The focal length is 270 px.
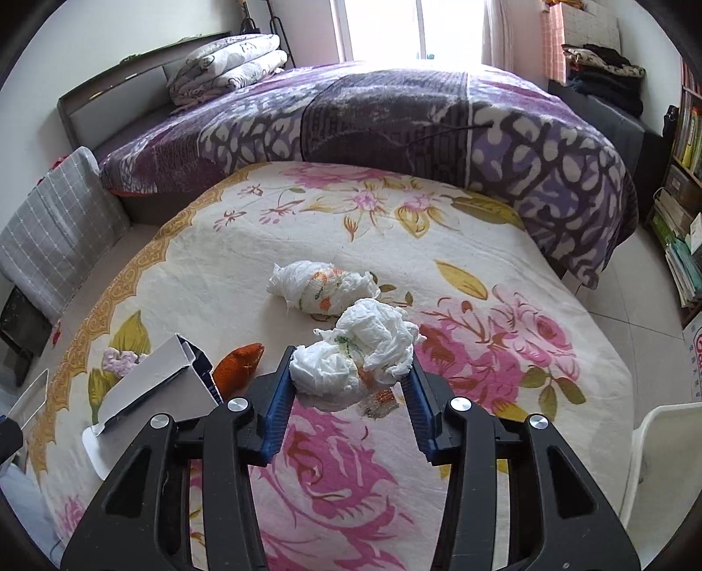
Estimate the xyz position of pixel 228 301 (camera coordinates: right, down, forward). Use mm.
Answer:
(-111, 13, 229)

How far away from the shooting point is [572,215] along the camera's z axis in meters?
0.271

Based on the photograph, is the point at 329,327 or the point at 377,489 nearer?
the point at 377,489

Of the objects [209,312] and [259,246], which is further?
[259,246]

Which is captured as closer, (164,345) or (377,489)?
(377,489)

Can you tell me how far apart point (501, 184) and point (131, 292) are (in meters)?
0.512

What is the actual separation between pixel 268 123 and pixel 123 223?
1072 mm

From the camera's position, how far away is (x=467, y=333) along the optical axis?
0.590ft

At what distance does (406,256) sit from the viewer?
9.04 inches

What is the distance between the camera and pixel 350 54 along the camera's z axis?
1.782 meters

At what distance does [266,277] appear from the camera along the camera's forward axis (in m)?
0.238

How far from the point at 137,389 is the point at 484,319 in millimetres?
259

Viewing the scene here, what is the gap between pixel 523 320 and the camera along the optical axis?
7.25 inches

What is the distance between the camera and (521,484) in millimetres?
49

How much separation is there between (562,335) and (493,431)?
0.182m

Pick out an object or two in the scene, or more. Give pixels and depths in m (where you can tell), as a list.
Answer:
- box (154,387): 0.134 m
- purple patterned blanket (395,114): 0.330 m
- white plastic bin (658,444)

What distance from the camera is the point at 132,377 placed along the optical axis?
143 mm

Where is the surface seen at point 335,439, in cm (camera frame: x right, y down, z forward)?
(-1.0, 9.4, 15.0)
